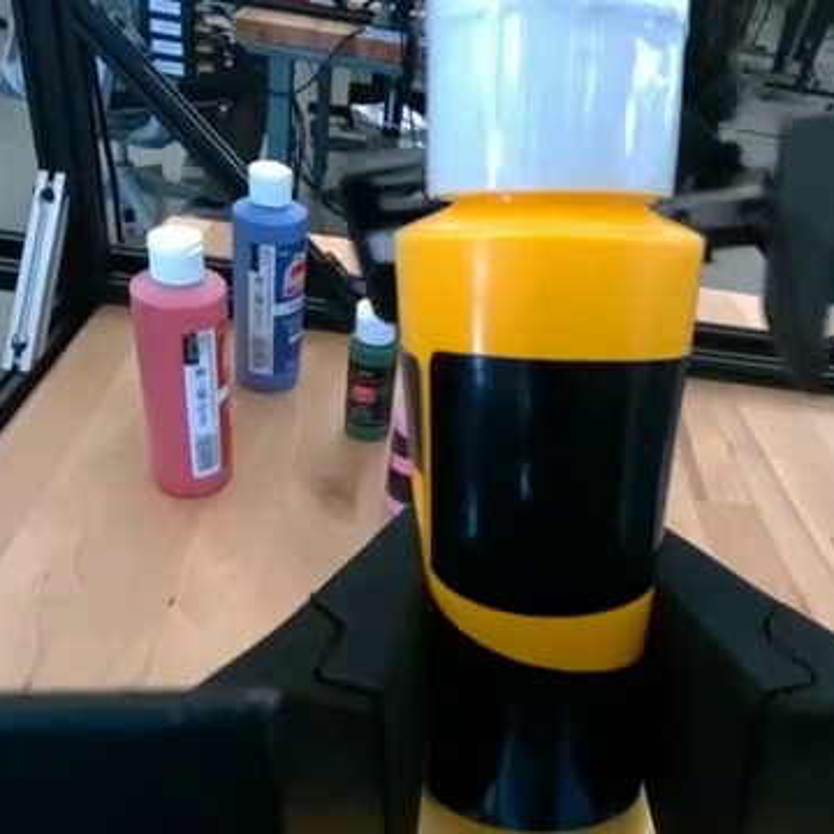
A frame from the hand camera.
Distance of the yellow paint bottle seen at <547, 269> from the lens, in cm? About 6.8 cm.
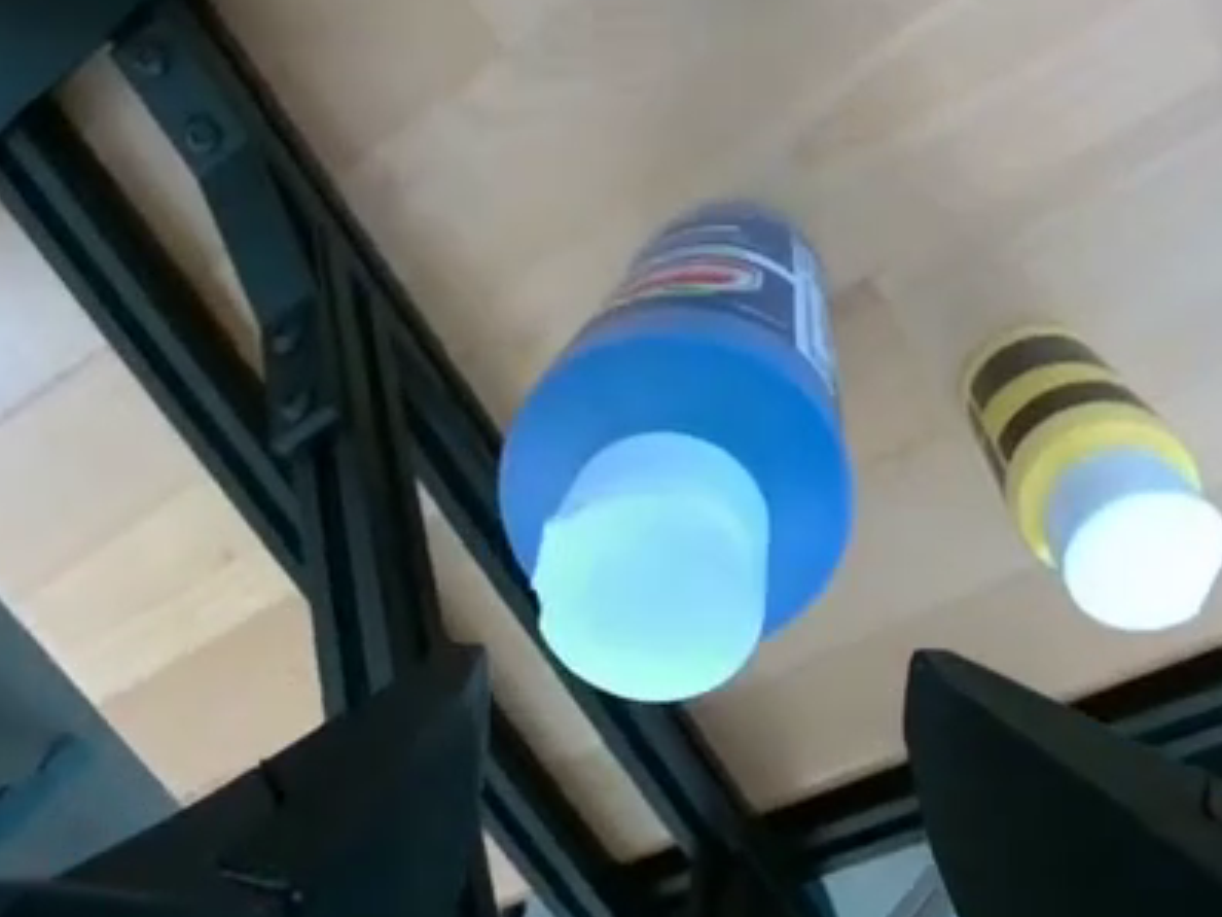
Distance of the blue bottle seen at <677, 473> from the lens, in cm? About 12.4 cm.
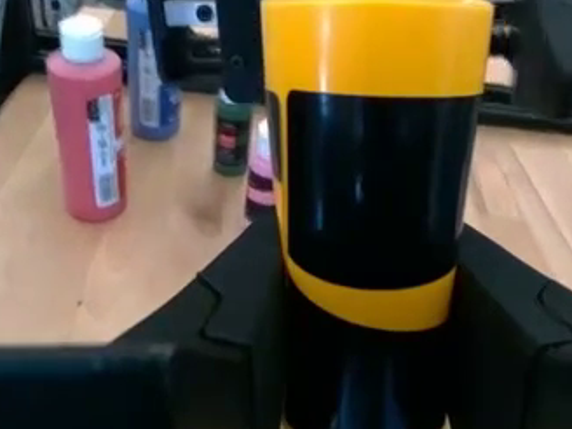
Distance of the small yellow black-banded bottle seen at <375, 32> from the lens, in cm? About 6.9 cm.
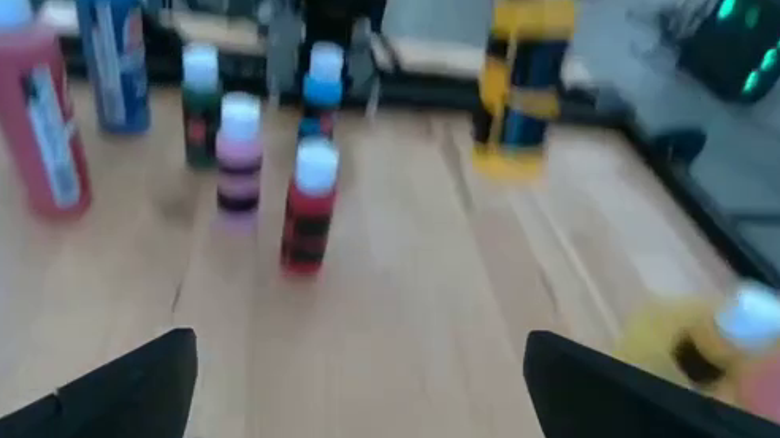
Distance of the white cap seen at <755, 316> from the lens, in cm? About 27.7 cm.
